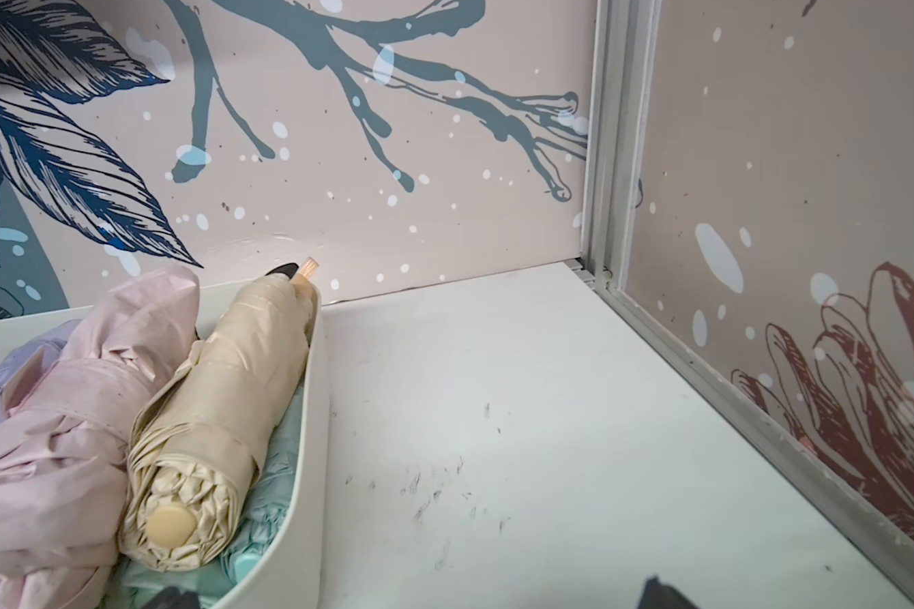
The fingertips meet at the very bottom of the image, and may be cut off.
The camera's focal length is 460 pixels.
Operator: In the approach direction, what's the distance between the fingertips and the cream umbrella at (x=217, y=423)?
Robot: Close to 8.2 cm.
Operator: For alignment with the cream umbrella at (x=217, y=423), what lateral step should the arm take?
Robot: Maybe 7.6 cm left.
